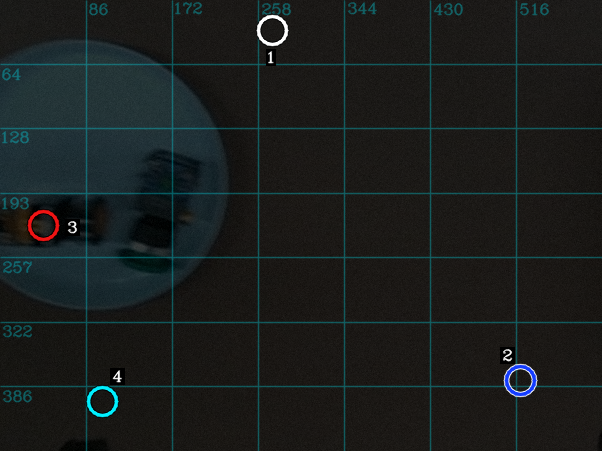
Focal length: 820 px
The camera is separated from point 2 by 0.598 metres.
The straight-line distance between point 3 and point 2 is 0.346 metres.
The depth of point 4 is 0.626 metres.
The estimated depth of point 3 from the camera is 0.557 metres.
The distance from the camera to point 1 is 0.549 metres.
